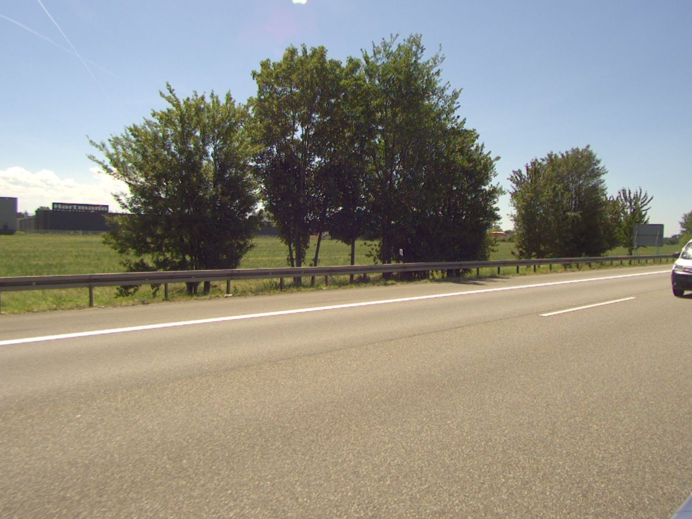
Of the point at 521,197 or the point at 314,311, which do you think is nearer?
the point at 314,311

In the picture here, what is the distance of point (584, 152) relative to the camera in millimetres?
43709

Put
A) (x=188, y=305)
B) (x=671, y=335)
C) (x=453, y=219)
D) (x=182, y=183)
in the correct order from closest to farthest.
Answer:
(x=671, y=335) < (x=188, y=305) < (x=182, y=183) < (x=453, y=219)

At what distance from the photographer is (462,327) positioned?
9.15m

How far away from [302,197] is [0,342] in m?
15.6

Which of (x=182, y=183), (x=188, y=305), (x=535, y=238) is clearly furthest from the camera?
(x=535, y=238)

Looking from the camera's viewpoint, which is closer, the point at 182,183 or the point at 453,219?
the point at 182,183

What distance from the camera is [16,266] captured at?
3733cm

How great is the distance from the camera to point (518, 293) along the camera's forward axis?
15518 mm

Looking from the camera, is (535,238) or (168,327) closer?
(168,327)

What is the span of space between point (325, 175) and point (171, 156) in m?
8.28

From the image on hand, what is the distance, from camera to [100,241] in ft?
52.8

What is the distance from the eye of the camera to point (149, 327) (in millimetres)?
9181

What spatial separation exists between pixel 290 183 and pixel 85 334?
14766mm

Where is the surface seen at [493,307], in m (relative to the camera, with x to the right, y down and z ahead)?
(3.40, 1.07, 12.08)

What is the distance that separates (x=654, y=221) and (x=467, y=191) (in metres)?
29.9

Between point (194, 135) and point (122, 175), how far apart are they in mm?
2920

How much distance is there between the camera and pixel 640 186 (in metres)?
57.8

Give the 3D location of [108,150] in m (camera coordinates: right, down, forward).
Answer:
(-8.53, -3.75, 17.36)

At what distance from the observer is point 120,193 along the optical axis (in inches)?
661

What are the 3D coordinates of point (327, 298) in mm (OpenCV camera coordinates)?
(-529, 1013, 13539)

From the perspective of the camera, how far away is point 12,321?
361 inches

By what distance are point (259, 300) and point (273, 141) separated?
1070 centimetres
